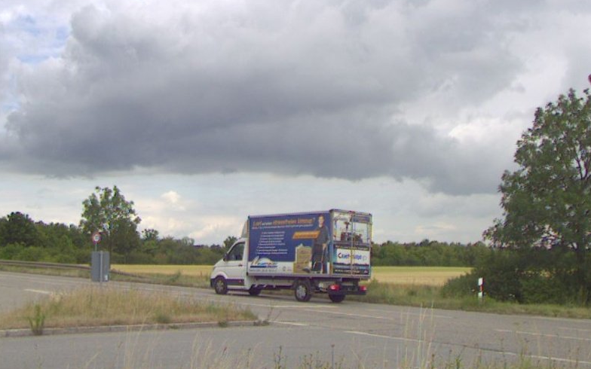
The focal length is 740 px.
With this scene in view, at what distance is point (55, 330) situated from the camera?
11575mm

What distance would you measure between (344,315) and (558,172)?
16.9 metres

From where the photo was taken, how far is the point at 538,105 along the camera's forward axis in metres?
33.8

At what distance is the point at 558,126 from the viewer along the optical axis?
32.2 metres

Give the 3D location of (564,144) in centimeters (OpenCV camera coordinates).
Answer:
(1089, -150, 3216)

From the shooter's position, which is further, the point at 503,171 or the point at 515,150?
the point at 503,171

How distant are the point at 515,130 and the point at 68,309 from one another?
81.5 ft

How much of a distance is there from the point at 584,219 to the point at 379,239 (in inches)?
323

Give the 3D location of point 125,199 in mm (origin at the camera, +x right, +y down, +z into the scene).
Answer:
(-12951, 1110, 55247)

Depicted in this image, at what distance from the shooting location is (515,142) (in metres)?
31.7

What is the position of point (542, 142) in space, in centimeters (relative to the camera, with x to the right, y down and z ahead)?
(984, -157, 3161)

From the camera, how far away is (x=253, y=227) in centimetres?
2829

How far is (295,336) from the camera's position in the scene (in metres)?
11.8

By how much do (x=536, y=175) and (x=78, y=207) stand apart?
35642 mm

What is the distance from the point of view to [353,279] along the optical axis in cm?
2530

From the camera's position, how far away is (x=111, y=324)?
12.6 metres

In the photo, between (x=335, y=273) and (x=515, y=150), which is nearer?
(x=335, y=273)

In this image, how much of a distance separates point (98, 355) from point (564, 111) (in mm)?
27902

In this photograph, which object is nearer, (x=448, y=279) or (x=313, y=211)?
(x=313, y=211)

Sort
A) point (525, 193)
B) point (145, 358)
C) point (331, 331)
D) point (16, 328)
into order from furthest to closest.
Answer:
point (525, 193) → point (331, 331) → point (16, 328) → point (145, 358)

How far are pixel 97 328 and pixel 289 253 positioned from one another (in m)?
15.0

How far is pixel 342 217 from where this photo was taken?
82.3 ft

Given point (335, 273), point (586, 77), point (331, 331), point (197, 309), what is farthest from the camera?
point (335, 273)
